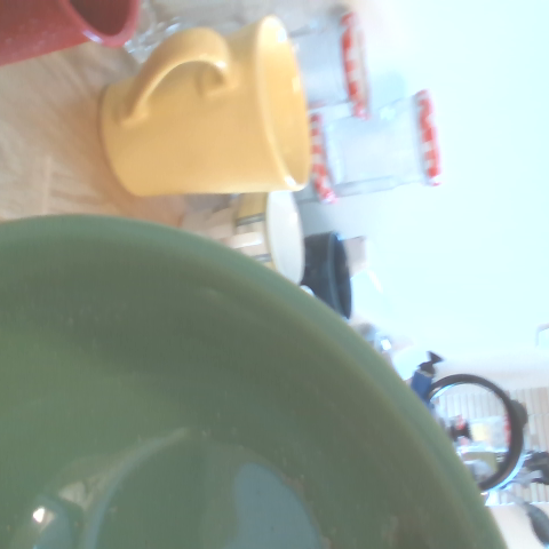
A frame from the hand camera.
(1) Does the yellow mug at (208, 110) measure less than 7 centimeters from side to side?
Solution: nope
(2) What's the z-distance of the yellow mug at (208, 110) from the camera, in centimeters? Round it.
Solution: 39 centimeters
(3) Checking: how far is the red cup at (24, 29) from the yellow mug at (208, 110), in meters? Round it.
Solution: 0.12 meters
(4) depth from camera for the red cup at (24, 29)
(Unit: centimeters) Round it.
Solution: 28 centimeters
